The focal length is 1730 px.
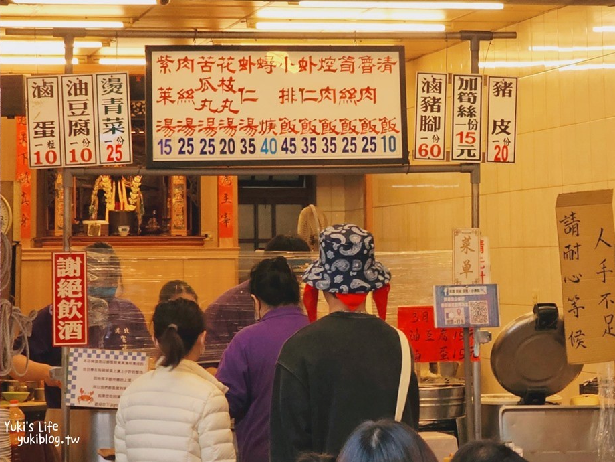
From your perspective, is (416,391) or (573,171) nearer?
(416,391)

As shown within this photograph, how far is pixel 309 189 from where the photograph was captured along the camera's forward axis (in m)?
19.4

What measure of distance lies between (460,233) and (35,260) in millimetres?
8301

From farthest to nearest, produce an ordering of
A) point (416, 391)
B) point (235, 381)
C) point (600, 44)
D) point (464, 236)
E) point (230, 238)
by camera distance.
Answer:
point (230, 238) → point (600, 44) → point (464, 236) → point (235, 381) → point (416, 391)

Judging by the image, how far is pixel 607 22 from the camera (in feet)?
38.3

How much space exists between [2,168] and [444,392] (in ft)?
26.6

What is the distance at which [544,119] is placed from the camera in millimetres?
13091

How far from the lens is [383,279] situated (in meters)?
5.33

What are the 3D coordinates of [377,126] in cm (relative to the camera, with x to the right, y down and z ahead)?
(33, -49, 813)

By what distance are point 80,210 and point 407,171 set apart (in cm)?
916

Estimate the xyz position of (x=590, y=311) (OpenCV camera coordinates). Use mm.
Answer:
(1333, 376, 8121)

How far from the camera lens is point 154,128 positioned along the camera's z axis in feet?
26.0

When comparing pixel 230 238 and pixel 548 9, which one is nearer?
pixel 548 9

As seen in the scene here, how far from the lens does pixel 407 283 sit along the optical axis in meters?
9.21

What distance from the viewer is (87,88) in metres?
7.92

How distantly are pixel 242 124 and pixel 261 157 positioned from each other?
0.57ft

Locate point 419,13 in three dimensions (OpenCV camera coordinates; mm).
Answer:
(843, -1633, 12994)

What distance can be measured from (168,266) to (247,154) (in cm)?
121

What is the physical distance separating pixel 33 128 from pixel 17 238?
856 centimetres

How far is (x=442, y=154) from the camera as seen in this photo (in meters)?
8.24

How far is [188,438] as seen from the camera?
19.8ft

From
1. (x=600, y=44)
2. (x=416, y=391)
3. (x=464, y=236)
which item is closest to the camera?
(x=416, y=391)
